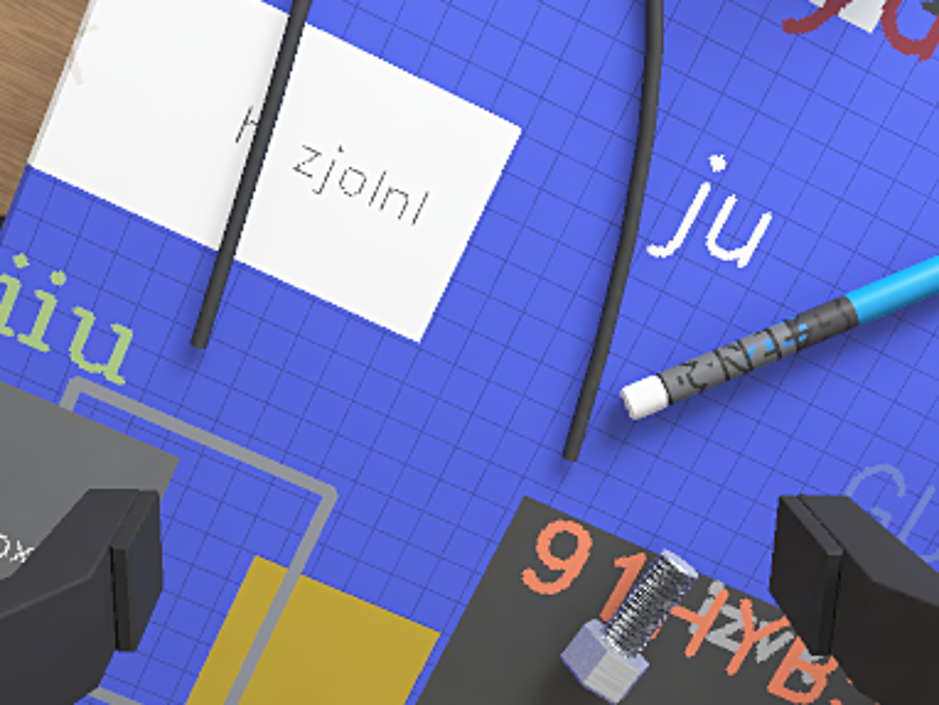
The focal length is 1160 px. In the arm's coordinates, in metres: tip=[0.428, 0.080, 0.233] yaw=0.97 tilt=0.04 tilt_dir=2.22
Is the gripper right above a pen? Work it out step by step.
Pen: at (807, 327)
Going straight down, the gripper lands at: (428, 322)
Error right in the picture ≈ 0.094 m
Error up in the picture ≈ 0.001 m
Picture right, in the arm's axes = (cos(yaw), sin(yaw)) = (cos(0.97), sin(0.97)) = (0.565, 0.825)
Picture up, in the arm's axes = (-sin(yaw), cos(yaw)) = (-0.825, 0.565)
Move = error right × picture right + error up × picture up = 0.094 × (0.565, 0.825) + 0.001 × (-0.825, 0.565) = (0.052, 0.078) m
Target = tip + move = (0.428, 0.080) + (0.052, 0.078) = (0.480, 0.158) m
Distance to move = √(0.052² + 0.078²) = 0.094 m
Lined up (within 0.02 m)? 0.094 ≥ 0.02, so no
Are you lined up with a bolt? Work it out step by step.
Bolt: at (623, 634)
Going straight down, the gripper lands at: (428, 322)
Error right in the picture ≈ 0.051 m
Error up in the picture ≈ -0.080 m
Picture right, in the arm's axes = (cos(yaw), sin(yaw)) = (cos(0.97), sin(0.97)) = (0.565, 0.825)
Picture up, in the arm's axes = (-sin(yaw), cos(yaw)) = (-0.825, 0.565)
Move = error right × picture right + error up × picture up = 0.051 × (0.565, 0.825) + (-0.080) × (-0.825, 0.565) = (0.095, -0.003) m
Target = tip + move = (0.428, 0.080) + (0.095, -0.003) = (0.523, 0.077) m
Distance to move = √(0.095² + (-0.003)²) = 0.095 m
Lined up (within 0.02 m)? 0.095 ≥ 0.02, so no
